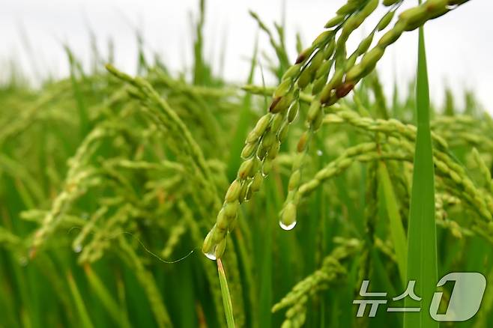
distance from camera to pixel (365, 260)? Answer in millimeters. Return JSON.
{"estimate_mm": 396}

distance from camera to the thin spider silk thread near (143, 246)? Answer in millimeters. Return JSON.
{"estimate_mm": 311}

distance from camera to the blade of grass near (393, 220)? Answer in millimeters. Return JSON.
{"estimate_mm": 369}

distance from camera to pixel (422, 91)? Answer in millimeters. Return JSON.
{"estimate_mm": 308}

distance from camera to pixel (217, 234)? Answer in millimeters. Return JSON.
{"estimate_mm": 253}

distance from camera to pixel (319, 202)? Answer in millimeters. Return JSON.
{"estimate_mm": 440}

